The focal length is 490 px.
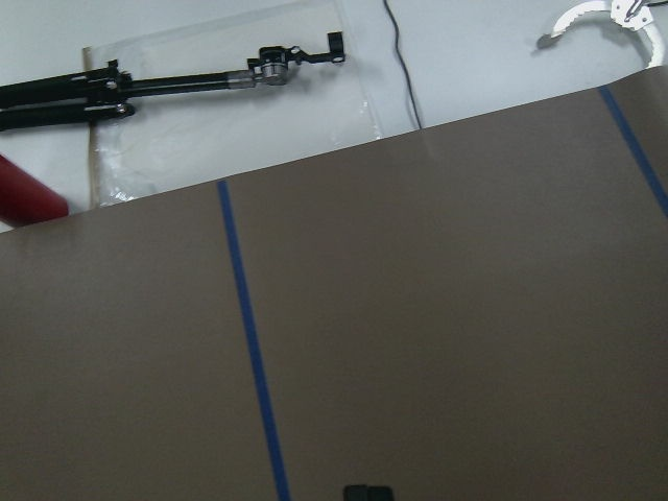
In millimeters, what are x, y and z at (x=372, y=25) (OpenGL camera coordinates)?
(50, 304, -647)

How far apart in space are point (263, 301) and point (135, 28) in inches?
17.17

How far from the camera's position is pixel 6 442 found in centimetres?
42.3

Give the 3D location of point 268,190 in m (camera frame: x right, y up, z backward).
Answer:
(-0.065, 0.062, -0.480)

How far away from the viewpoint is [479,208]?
18.13 inches

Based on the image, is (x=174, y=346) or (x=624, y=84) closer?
(x=174, y=346)

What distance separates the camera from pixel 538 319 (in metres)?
0.425

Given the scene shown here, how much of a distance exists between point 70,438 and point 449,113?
1.745 ft

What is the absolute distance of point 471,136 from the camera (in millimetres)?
484

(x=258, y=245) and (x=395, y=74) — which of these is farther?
(x=395, y=74)

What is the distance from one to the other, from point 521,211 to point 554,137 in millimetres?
88

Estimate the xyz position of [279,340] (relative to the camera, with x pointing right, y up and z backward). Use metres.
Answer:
(-0.050, -0.078, -0.435)

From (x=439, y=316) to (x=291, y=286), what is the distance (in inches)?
5.39

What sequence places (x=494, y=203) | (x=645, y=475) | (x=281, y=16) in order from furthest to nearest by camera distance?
(x=281, y=16) → (x=494, y=203) → (x=645, y=475)

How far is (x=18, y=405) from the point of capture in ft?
1.419

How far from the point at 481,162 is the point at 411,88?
194 mm

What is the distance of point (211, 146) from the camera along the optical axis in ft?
1.932

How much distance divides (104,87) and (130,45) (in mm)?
84

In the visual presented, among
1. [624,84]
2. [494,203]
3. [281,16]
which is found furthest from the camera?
[281,16]

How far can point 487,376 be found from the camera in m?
0.413

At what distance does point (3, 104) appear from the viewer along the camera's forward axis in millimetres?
591

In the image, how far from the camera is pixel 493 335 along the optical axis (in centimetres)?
42.4

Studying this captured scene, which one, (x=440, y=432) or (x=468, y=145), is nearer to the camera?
(x=440, y=432)
